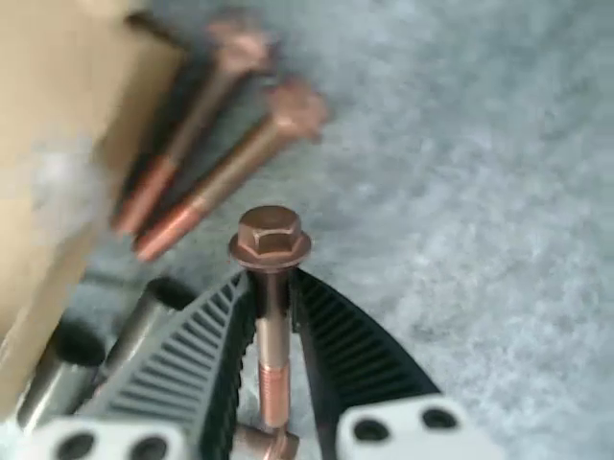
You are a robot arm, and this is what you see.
Verify: the copper bolt at <270, 239> has smaller depth from the camera than the point at <134, 403>.
A: No B: Yes
A
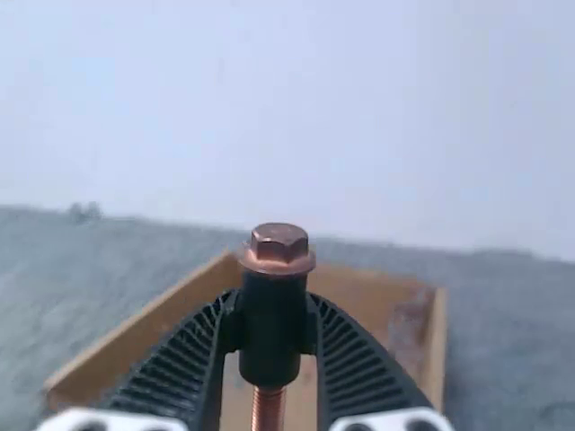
Verify: the point at <203, 385> has smaller depth from the camera than the black sleeve at <269, 338>.
A: No B: Yes
B
